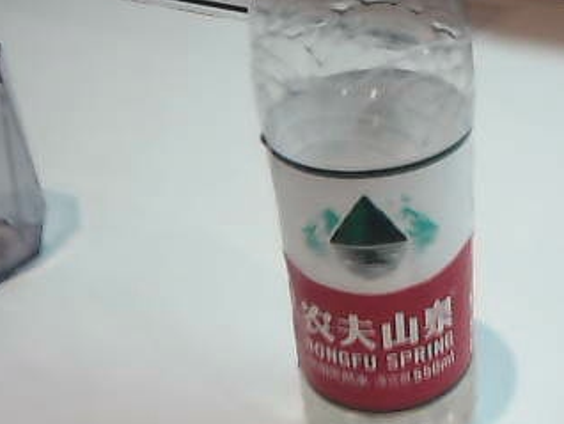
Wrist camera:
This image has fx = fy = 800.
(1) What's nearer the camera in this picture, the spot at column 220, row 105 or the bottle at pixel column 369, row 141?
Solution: the bottle at pixel column 369, row 141
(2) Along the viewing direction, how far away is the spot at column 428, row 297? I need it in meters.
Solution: 0.24 meters
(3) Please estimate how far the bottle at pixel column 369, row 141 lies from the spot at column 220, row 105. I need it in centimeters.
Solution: 37 centimeters
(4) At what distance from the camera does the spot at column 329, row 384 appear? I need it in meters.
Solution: 0.26 meters
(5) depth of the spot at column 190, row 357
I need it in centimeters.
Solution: 35 centimeters
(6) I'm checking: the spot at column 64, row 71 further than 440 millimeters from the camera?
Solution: yes
